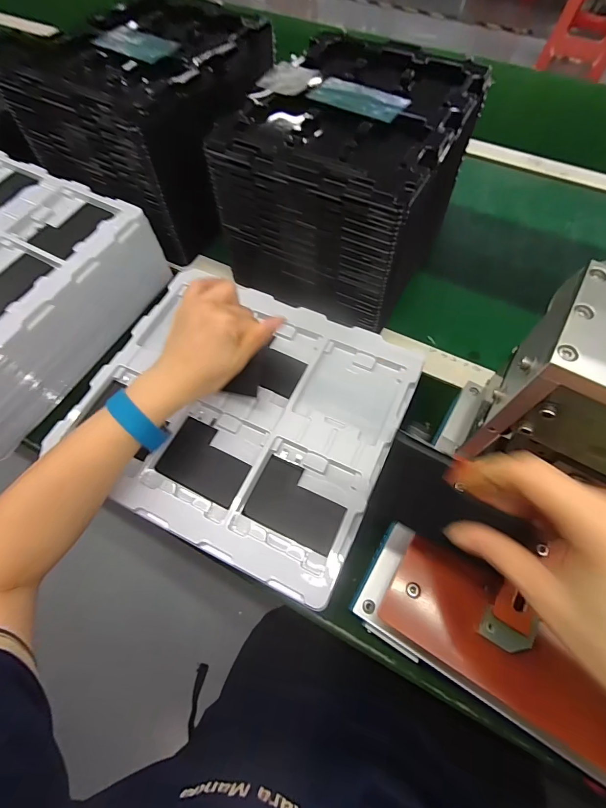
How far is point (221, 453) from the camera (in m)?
0.390
